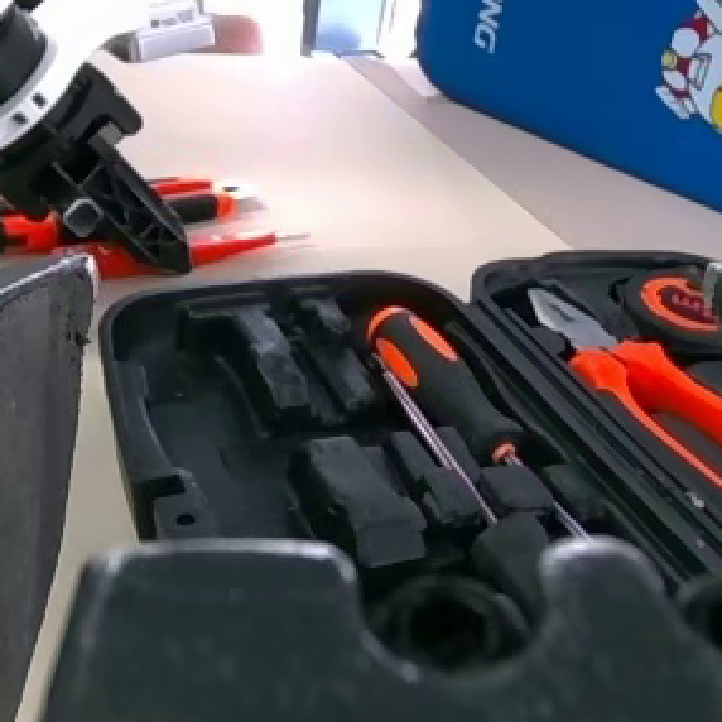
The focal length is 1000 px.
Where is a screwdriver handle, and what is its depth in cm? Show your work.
Location: (410, 347)
Opposite edges: (419, 407), (467, 366)
Apparent size = sqrt((467 - 419)**2 + (407 - 366)**2) = 63 px
True size ~ 2.3 cm
Depth = focal length * true size / apparent size = 1000 * 2.3 / 63 = 36.5 cm
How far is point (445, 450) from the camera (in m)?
0.320
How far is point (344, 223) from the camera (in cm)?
51.1
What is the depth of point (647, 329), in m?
0.400
